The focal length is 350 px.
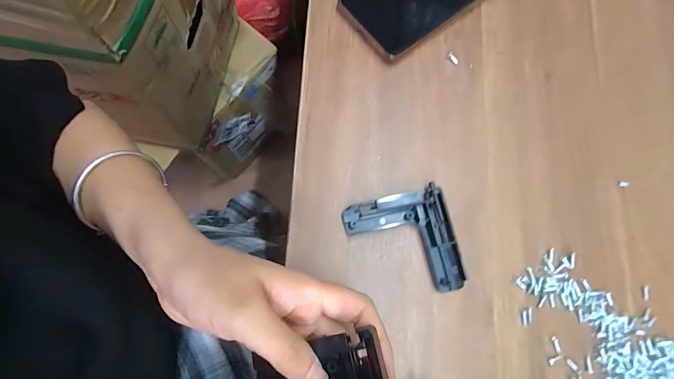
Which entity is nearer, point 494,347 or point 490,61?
point 494,347

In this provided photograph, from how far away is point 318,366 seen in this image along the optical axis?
0.178 metres

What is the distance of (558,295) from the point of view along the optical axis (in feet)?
0.845

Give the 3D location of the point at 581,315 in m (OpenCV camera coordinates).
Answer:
(0.177, 0.091, 0.255)

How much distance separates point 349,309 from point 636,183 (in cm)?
25.9

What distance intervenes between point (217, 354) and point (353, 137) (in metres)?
0.260

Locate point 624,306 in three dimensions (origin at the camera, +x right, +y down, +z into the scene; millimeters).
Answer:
(210, 86, 257)

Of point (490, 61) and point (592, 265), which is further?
point (490, 61)

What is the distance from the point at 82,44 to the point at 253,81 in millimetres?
392

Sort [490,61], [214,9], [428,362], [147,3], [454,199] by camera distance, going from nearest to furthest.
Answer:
[428,362] → [454,199] → [490,61] → [147,3] → [214,9]

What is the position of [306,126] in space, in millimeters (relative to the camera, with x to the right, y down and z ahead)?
(-24, -51, 282)

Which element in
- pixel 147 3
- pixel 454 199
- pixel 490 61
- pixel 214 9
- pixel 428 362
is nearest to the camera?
pixel 428 362

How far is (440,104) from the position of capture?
292 mm

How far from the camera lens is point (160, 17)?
0.439 meters

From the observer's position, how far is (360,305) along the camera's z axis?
0.630 feet

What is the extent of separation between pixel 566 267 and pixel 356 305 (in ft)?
0.575

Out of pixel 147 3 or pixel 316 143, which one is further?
pixel 147 3

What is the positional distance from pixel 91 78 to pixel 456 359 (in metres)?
0.501

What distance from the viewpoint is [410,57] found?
30.0 cm

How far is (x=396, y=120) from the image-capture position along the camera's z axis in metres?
0.288

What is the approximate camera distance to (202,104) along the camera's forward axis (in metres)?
0.625

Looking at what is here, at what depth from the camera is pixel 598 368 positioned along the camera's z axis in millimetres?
247

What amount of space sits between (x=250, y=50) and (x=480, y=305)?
67.6cm
